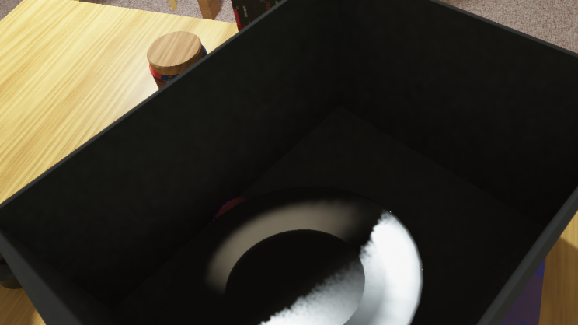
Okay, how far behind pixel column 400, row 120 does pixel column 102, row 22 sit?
~27.0 cm
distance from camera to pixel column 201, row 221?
~53.0 cm
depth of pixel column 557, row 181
~44.2 cm
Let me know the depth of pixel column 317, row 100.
~57.8 cm
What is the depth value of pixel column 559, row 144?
~41.1 cm
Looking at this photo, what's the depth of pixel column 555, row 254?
~48.5 cm
